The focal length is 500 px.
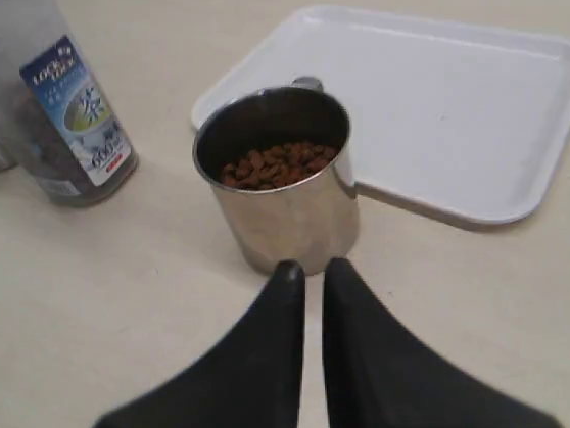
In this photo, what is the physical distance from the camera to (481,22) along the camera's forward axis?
16.63 inches

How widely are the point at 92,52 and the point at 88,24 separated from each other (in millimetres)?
71

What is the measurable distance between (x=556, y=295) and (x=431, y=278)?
59 millimetres

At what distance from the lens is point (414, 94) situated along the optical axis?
0.372 metres

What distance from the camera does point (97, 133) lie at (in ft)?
1.067

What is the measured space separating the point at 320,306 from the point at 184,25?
1.205 feet

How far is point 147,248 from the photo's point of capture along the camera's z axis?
31.8 centimetres

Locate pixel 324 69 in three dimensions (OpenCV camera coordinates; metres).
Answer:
(0.033, -0.120, 0.414)

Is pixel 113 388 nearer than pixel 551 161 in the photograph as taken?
Yes

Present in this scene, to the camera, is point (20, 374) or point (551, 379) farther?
point (20, 374)

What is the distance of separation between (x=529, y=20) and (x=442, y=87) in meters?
0.117

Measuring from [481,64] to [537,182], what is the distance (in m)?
0.133

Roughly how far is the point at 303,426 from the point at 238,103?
165mm

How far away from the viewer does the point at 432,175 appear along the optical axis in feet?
1.035

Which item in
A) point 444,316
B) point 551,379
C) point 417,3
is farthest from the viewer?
point 417,3

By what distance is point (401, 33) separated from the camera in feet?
1.406

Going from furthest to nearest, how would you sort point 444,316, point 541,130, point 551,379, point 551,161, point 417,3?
point 417,3 → point 541,130 → point 551,161 → point 444,316 → point 551,379

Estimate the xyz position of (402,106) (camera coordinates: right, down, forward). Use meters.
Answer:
(0.087, -0.079, 0.365)

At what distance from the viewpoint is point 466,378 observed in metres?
0.070

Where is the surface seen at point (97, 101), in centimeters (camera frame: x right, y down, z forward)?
(-11.9, -7.2, 32.1)

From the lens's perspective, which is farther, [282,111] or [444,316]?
[282,111]

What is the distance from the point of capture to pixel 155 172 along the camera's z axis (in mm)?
365

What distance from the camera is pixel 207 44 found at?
1.569ft
